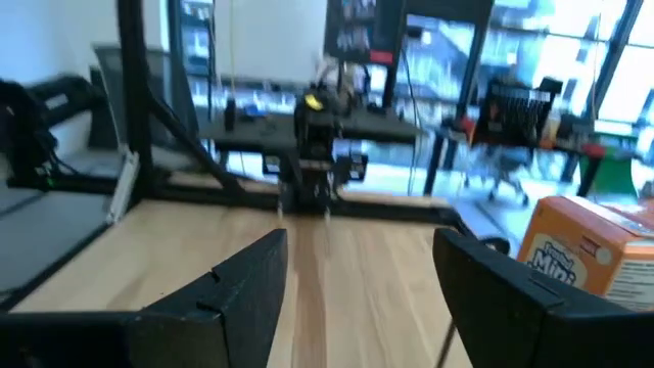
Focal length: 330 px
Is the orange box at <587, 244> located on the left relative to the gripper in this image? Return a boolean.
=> false
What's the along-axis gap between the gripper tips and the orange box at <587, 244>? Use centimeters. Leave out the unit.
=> 8.3
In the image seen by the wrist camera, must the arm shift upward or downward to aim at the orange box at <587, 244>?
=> down
